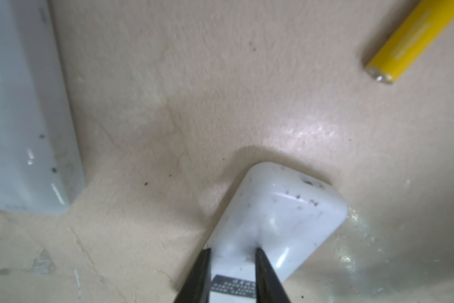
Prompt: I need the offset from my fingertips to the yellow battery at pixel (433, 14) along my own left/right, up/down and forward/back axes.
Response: 0.059 m right, 0.098 m up and 0.001 m forward in the hand's frame.

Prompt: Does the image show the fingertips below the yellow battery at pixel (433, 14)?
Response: Yes.

